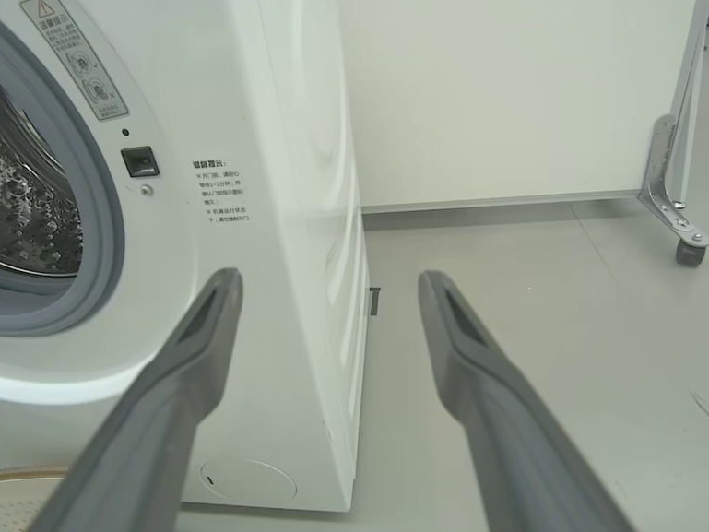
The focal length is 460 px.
Operator: What distance separates the white partition seen at (507, 49) from the camera?
a. 40cm
b. 20cm
c. 10cm
d. 78cm
Robot: d
Operator: Estimate the depth separation of point (446, 230) relative to point (623, 51).
a. 24cm
b. 6cm
c. 47cm
d. 12cm
Robot: a
Operator: Point (121, 147) and point (358, 310): which of them is farther from the lens?
a. point (358, 310)
b. point (121, 147)
Robot: a
Operator: What's the distance to point (246, 244) from the camera position?
a. 31cm
b. 19cm
Robot: a
Operator: Who's closer to the camera, point (691, 254) or point (15, 150)?
a. point (15, 150)
b. point (691, 254)
Robot: a
Operator: how far point (691, 254) from the white partition seen at (507, 49)
a. 95cm
b. 48cm
Robot: b
Operator: How far is point (446, 230) from point (623, 51)?
a. 21cm
b. 45cm
c. 99cm
d. 216cm
Robot: b
